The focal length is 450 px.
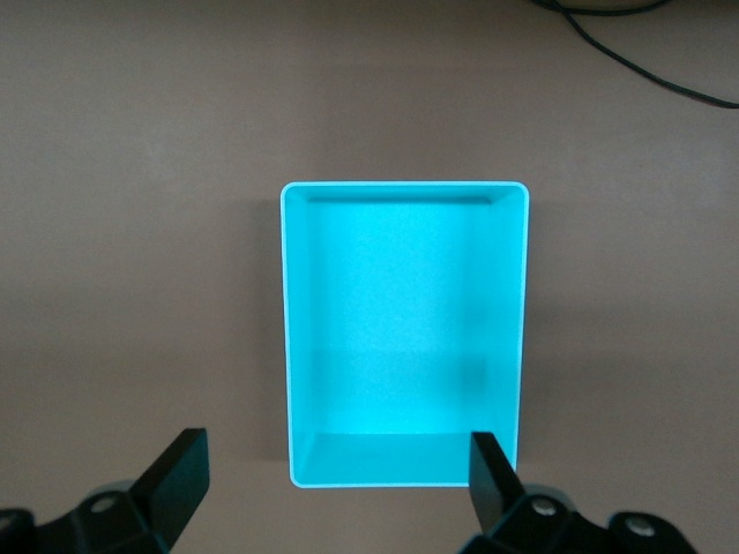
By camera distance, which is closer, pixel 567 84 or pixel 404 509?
pixel 567 84

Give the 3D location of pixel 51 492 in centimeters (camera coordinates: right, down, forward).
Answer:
(-41.2, 27.4, 56.8)

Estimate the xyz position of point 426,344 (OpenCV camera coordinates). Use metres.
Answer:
(0.065, 0.079, 0.541)

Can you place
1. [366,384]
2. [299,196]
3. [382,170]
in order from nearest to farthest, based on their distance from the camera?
1. [299,196]
2. [382,170]
3. [366,384]

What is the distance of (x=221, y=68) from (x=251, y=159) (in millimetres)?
105

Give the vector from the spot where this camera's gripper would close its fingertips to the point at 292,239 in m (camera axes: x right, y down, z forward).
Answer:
(-0.073, -0.101, 0.303)

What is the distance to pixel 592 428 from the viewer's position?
553 mm

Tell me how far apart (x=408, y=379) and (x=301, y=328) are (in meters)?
0.15

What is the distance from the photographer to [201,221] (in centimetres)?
52.1

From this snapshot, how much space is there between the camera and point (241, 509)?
0.57 m

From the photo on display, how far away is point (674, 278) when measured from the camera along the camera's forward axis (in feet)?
1.73

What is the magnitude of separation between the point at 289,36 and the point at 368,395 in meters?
0.43

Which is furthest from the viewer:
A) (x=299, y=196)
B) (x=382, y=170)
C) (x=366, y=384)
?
(x=366, y=384)

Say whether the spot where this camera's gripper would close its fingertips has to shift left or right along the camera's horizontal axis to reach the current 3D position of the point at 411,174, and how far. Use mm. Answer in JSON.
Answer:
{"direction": "right", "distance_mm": 56}

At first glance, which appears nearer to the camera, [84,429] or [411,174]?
[411,174]

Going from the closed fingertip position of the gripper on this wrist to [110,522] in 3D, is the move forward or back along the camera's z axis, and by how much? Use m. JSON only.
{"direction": "back", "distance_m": 0.064}

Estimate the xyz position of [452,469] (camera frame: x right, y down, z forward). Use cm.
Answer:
(8.7, 20.9, 48.9)

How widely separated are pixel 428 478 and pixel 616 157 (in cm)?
41.7

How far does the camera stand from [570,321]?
1.757 feet

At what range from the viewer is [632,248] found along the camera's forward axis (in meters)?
0.52

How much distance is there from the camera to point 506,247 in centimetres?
48.6

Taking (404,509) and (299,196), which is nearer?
(299,196)

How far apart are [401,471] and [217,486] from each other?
249 mm

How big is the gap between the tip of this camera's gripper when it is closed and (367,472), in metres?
0.36

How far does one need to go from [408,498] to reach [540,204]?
399 millimetres

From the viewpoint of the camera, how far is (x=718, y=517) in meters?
0.57

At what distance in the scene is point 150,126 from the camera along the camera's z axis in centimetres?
50.7
